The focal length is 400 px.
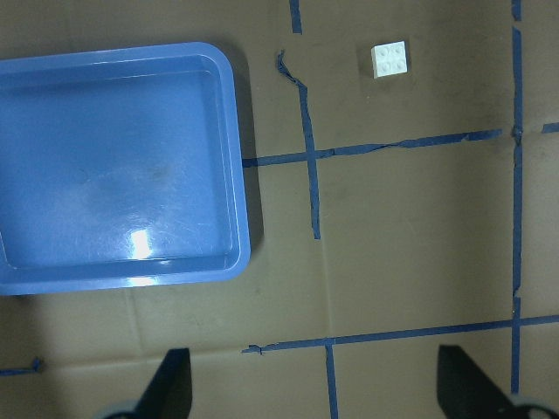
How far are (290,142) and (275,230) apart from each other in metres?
0.107

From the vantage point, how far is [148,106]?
46.4 cm

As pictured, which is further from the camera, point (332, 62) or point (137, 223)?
point (137, 223)

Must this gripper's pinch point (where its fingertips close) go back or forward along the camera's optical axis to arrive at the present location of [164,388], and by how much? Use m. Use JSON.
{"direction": "back", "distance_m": 0.043}

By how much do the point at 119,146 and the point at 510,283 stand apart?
50.6 cm

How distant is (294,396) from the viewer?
0.540 metres

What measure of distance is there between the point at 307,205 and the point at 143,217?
0.199m

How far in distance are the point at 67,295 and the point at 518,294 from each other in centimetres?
57.1

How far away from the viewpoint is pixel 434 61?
0.450 meters

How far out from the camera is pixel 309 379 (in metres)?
0.535

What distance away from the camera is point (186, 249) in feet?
1.635

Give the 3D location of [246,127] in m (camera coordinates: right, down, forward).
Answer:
(-0.044, -0.092, 0.468)

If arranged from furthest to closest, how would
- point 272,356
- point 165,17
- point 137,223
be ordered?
point 272,356 > point 137,223 > point 165,17

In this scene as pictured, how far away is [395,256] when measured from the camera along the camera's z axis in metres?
0.498

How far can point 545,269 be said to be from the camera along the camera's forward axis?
0.499 meters

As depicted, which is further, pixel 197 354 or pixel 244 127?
pixel 197 354

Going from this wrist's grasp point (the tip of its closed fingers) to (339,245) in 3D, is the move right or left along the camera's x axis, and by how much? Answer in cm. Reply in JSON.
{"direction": "right", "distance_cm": 5.6}

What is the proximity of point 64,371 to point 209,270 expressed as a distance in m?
0.261

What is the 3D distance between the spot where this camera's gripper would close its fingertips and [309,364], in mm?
399

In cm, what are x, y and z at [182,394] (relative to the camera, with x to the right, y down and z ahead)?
(-3.4, 6.3, 13.4)

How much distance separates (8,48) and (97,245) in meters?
0.246

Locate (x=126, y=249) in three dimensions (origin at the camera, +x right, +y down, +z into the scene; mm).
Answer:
(-196, 52, 499)

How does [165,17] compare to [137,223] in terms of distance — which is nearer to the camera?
[165,17]

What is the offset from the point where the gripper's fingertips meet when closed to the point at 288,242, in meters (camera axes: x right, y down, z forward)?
(-0.006, -0.017, 0.336)

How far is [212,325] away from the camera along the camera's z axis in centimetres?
52.0

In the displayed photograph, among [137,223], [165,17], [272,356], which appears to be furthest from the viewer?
[272,356]

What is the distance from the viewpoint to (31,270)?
50.5 centimetres
